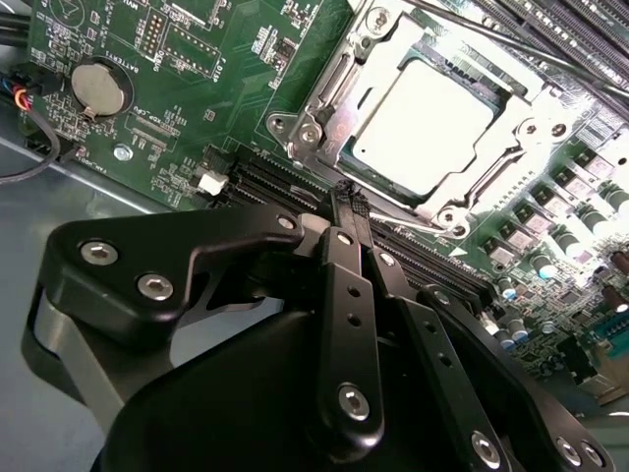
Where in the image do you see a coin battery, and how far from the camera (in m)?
(103, 90), 0.148 m

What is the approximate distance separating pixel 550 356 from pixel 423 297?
0.15 m

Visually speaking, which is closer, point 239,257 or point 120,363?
point 120,363

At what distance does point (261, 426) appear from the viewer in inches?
2.41

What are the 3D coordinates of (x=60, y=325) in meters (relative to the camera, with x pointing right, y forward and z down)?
(-0.046, 0.070, 0.017)

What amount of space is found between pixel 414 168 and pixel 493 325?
0.09 meters

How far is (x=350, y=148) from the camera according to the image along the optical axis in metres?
0.15

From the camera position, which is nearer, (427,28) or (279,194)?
(427,28)

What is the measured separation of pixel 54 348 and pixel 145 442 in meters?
0.04

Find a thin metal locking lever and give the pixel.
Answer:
(425,226)

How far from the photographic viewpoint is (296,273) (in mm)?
111

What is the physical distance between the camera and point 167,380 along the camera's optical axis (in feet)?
0.20

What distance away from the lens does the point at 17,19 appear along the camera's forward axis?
0.497 feet

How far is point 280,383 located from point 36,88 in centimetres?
14.5

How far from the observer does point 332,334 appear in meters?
0.08

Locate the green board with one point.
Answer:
[198, 109]

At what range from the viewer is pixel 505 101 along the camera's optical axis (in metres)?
0.14

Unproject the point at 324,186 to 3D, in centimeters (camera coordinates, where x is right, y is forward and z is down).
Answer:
(0.5, 17.1, -2.1)

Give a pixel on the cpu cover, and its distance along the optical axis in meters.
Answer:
[333, 90], 0.142 meters

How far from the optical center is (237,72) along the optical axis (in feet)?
0.48

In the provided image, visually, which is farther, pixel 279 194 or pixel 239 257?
pixel 279 194
